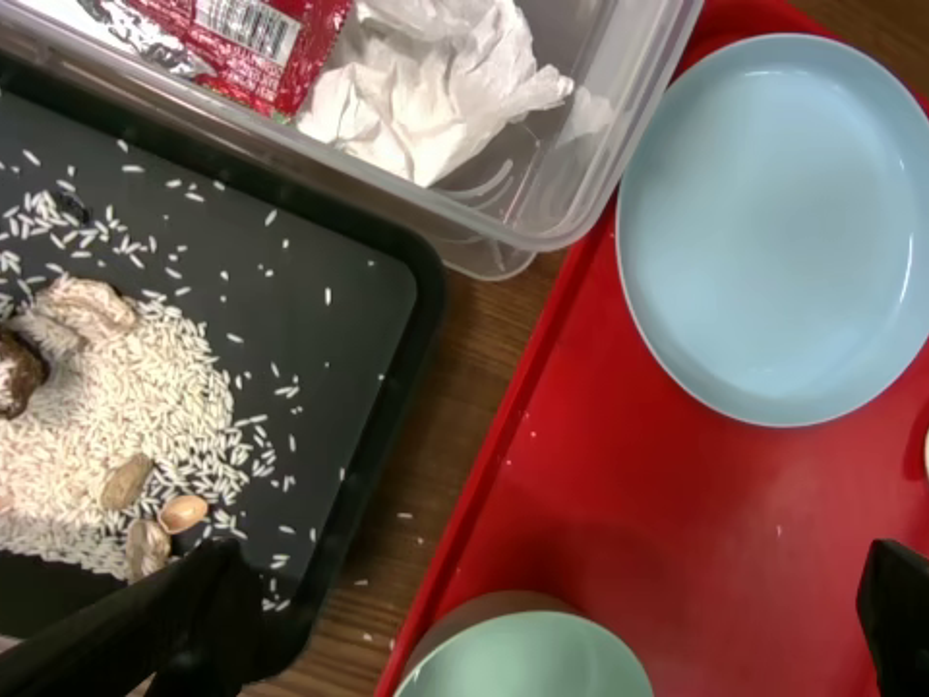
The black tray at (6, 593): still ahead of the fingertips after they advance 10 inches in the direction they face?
No.

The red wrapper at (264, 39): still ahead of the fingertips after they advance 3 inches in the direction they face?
Yes.

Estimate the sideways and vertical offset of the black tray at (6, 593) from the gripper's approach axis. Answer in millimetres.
In the tool frame, pointing the fingers straight at the black tray at (6, 593) calls for a shift of 218 millimetres to the left and 123 millimetres down.

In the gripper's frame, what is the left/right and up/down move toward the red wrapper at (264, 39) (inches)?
It's 4.2 inches to the left and 2.9 inches up.

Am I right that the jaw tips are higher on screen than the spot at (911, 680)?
Yes.

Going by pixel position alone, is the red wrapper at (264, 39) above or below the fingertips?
The red wrapper at (264, 39) appears above the fingertips in the shot.

